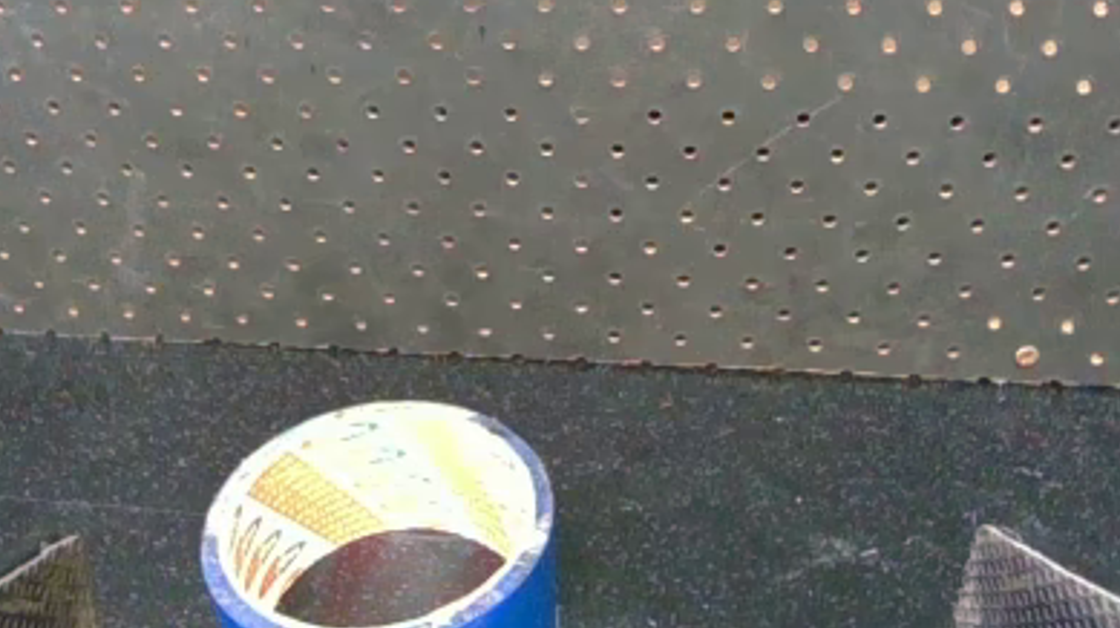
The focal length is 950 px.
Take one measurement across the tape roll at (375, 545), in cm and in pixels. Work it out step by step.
Real span ~ 8.6 cm
Opposite edges: (212, 591), (554, 576)
Apparent span = sqrt((554 - 212)**2 + (591 - 576)**2) = 342 px
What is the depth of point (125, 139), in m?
0.369
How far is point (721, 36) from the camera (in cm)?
31.9
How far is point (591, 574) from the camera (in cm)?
28.9
